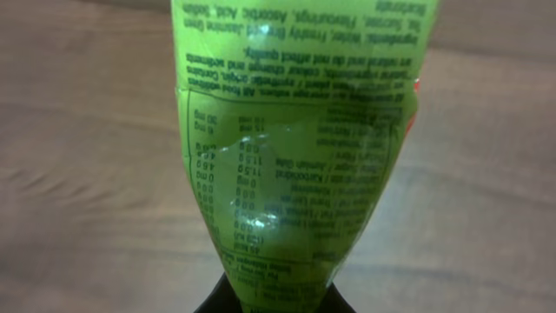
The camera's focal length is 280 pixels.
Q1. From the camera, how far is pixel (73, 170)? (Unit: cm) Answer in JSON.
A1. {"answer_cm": 35.7}

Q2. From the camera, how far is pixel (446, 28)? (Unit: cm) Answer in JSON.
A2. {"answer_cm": 33.8}

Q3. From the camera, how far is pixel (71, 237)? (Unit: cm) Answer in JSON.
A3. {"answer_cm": 33.7}

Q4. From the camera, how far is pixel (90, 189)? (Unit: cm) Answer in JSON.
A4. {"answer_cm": 34.9}

